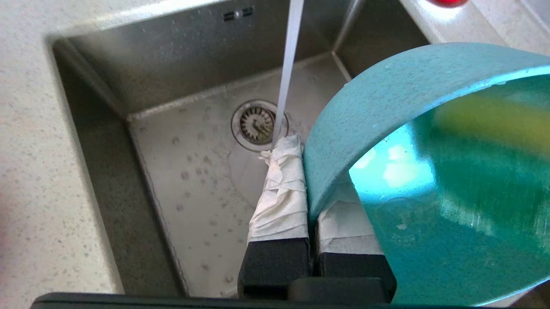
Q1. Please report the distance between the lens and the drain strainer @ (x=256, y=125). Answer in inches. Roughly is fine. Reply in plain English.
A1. The drain strainer @ (x=256, y=125) lies at roughly 23 inches from the camera.

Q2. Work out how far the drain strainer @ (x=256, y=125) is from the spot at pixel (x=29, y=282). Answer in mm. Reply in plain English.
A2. The straight-line distance between the drain strainer @ (x=256, y=125) and the spot at pixel (x=29, y=282) is 419 millimeters.

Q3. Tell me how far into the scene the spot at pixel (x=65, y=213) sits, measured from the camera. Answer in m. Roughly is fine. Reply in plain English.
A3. The camera sees the spot at pixel (x=65, y=213) at a depth of 0.27 meters.

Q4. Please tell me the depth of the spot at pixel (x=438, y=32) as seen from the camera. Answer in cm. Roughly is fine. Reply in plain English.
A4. The spot at pixel (x=438, y=32) lies at roughly 42 centimeters from the camera.

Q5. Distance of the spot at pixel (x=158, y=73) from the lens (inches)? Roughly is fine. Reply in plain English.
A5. The spot at pixel (x=158, y=73) lies at roughly 19 inches from the camera.

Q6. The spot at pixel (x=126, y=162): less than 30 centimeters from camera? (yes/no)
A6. no

